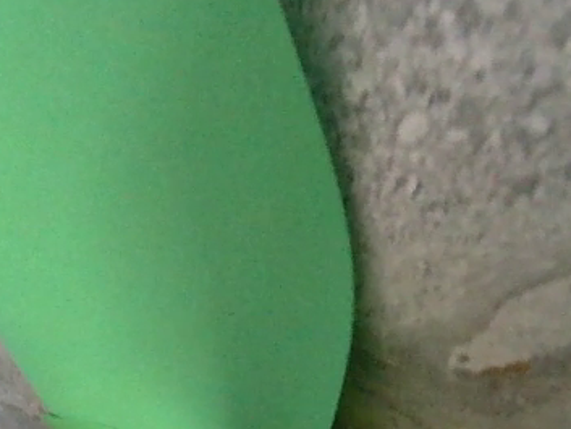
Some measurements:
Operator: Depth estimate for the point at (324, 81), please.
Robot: 2.4 in
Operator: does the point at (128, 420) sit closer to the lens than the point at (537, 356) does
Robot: no
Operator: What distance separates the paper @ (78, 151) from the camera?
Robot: 3.3 in
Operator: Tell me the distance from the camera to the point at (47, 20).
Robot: 3.0 in
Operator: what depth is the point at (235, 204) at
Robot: 2.9 in
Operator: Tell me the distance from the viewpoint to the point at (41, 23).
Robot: 3.1 in
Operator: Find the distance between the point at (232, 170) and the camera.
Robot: 2.8 in
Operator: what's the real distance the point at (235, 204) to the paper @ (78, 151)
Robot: 1.1 in
